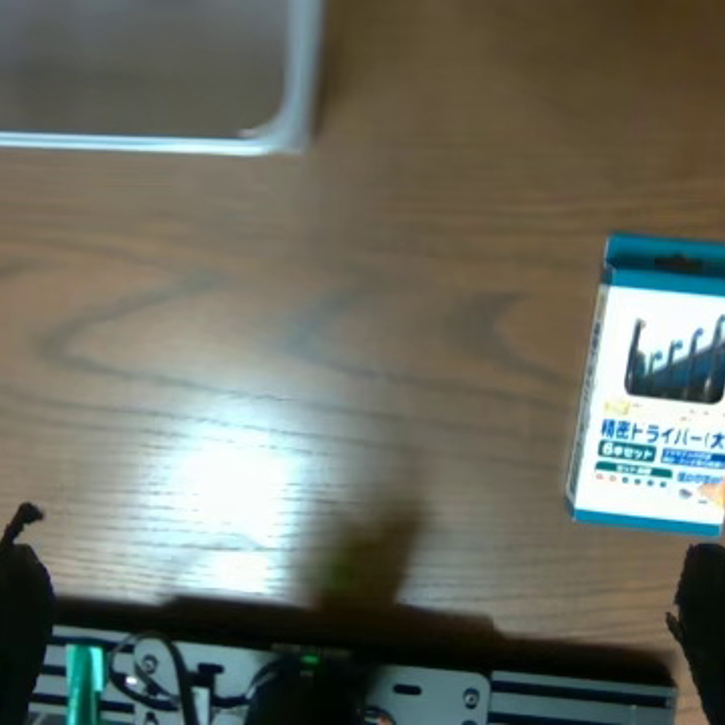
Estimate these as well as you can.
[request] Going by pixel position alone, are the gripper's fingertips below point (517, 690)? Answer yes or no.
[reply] No.
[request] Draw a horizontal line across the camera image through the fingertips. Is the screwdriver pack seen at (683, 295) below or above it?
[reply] In the camera image, the screwdriver pack seen at (683, 295) is above the fingertips.
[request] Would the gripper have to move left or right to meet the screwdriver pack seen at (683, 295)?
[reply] From what I can see, right.
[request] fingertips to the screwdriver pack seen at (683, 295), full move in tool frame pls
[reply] The gripper should go 155 mm to the right, 31 mm down and 228 mm forward.
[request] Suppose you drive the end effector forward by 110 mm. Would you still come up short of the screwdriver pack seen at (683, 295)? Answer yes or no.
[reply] Yes
